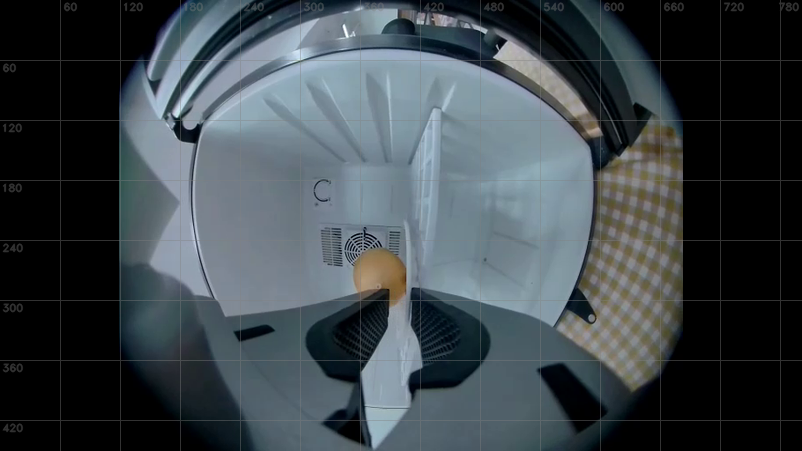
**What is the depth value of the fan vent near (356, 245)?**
26.9 cm

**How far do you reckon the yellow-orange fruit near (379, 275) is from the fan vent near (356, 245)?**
16.2 cm

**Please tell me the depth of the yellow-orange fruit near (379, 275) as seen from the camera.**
12.4 cm

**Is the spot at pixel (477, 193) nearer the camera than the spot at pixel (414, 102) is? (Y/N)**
N

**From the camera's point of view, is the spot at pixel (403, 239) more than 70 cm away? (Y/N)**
N

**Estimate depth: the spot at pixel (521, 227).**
16.7 cm

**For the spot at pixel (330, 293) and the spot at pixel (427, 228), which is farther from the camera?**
the spot at pixel (330, 293)

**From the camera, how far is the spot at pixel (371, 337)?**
8.2 cm

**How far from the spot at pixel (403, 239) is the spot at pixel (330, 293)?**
23.0 cm

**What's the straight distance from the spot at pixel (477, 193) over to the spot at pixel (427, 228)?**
21.7 cm

